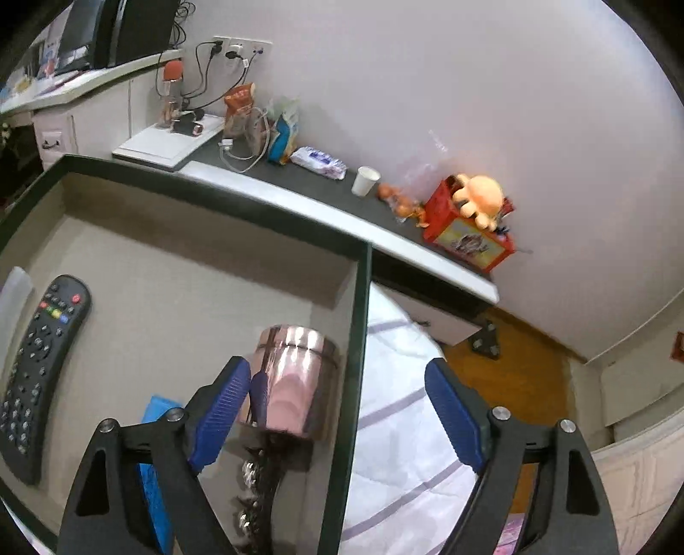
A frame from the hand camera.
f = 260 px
Q1. What's the distance to point column 338, row 152 from the camera position (cm)?
A1. 86.7

Q2. Please tell me the depth of point column 228, row 278 as seen from the camera. Measure in cm.
A2. 17.5

Q3. Is point column 531, row 349 nearer to the camera than point column 487, row 204, or the other way round?
A3. point column 487, row 204

Q4. What is the range offset of point column 434, row 264 behind point column 366, row 261 (cm)?
A4. 64.3

Q5. What depth does the camera see point column 260, row 118 at (cm)?
A5. 69.3

